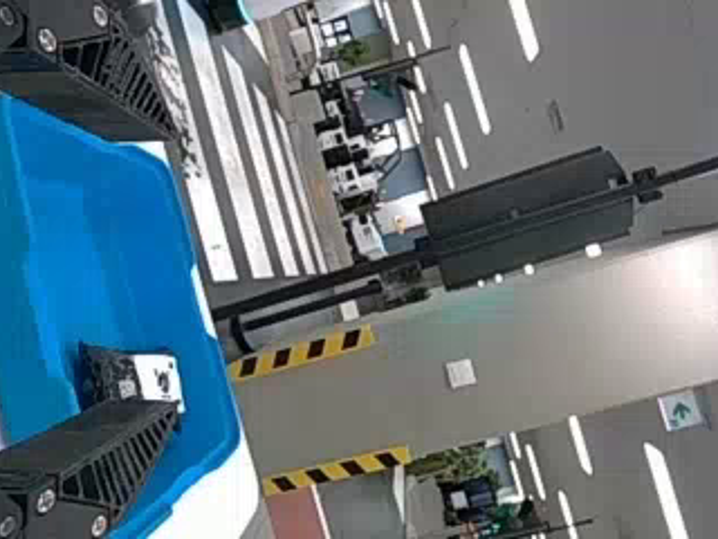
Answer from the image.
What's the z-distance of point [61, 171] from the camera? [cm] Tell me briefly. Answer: About 44 cm.
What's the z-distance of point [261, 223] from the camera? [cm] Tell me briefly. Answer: About 399 cm.
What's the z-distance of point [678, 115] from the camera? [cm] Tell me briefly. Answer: About 268 cm.
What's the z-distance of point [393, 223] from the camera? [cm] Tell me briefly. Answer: About 910 cm.
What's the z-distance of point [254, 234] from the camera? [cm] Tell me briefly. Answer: About 370 cm.
